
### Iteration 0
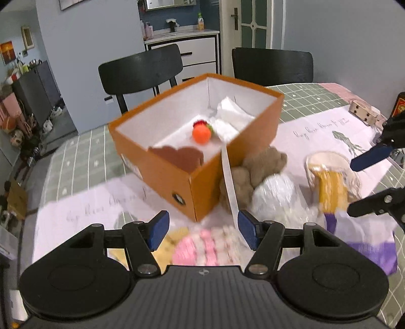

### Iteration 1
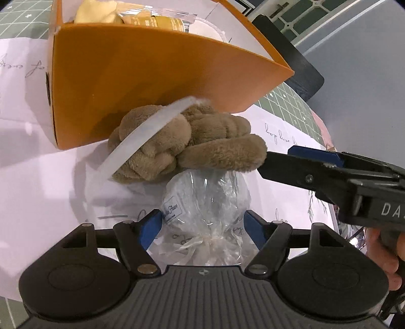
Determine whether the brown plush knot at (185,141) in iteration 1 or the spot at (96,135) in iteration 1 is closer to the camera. the brown plush knot at (185,141) in iteration 1
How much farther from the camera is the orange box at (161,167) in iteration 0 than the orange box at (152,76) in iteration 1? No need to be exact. 5 in
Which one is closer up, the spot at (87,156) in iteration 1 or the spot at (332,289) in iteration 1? the spot at (332,289) in iteration 1
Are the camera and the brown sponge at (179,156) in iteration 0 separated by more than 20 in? no
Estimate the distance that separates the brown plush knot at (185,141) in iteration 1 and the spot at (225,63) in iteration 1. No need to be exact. approximately 3 in
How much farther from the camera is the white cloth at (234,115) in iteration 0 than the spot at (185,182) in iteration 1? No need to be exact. 11 in
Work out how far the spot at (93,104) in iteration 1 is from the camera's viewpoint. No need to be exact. approximately 4 in
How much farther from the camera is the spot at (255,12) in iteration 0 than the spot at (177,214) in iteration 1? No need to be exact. 40 in
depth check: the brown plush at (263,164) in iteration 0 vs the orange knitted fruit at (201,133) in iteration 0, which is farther the orange knitted fruit
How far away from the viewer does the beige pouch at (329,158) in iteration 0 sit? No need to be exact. approximately 15 in
